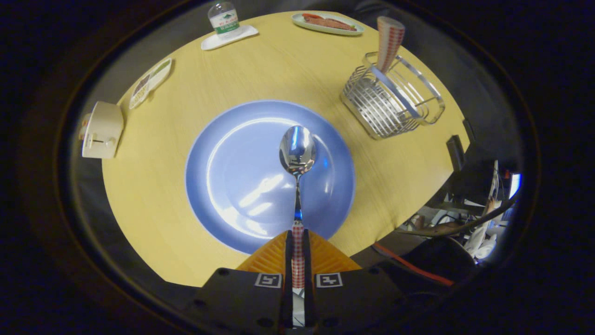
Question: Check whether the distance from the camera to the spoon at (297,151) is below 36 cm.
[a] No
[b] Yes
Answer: [b]

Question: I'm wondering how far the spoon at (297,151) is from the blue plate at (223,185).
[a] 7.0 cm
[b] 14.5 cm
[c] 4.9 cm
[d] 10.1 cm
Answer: [d]

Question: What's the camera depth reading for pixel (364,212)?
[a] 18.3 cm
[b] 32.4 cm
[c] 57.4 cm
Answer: [a]

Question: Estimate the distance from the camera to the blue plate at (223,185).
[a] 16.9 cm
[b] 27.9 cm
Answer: [a]

